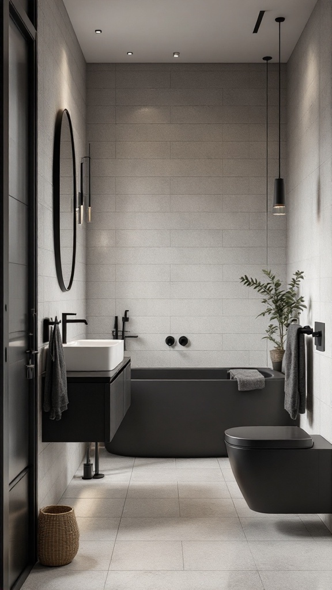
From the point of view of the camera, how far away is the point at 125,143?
17.7 ft

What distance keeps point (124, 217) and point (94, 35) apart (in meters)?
1.58

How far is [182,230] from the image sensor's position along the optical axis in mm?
5410

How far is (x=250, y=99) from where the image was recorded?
17.7 feet

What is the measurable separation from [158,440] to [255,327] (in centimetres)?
142

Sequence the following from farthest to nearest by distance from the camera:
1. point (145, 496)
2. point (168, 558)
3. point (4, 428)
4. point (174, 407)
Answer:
point (174, 407) > point (145, 496) > point (168, 558) > point (4, 428)

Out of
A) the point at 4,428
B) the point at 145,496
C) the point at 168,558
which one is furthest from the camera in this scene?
the point at 145,496

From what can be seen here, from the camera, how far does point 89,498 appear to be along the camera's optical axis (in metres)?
3.94

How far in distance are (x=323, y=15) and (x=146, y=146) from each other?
78.8 inches

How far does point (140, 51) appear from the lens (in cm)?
512

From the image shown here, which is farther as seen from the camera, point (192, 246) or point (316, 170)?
point (192, 246)

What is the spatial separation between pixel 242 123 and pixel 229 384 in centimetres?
245

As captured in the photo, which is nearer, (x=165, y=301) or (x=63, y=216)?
(x=63, y=216)

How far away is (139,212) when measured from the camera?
5.41 meters

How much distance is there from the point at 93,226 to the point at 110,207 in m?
0.24

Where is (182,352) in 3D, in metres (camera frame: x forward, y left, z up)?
(5.39, -0.15, -0.54)

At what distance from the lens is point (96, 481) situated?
427 centimetres

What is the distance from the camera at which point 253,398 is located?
470 centimetres

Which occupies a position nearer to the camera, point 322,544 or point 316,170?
point 322,544

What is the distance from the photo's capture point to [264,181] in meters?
5.40

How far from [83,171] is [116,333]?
1.49 metres

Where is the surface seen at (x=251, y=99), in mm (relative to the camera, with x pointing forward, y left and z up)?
(5406, -801, 1838)

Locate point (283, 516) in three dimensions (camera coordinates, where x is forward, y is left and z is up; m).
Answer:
(3.66, -0.75, -1.41)
